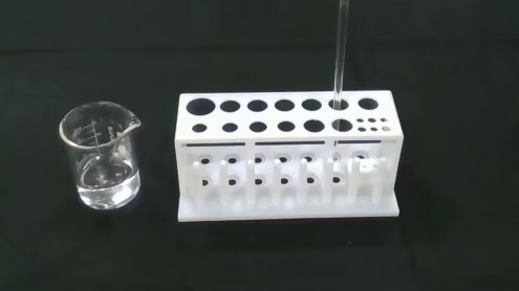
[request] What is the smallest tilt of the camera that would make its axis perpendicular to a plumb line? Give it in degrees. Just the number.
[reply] 45
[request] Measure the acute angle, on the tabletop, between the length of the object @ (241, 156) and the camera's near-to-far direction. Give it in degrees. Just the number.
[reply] 89
